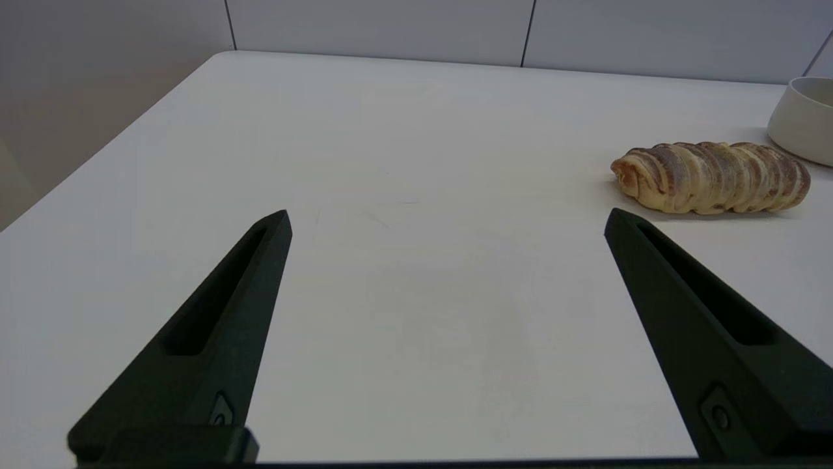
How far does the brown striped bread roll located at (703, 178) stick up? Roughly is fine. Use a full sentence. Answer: The brown striped bread roll located at (703, 178) rises 5 centimetres from the table.
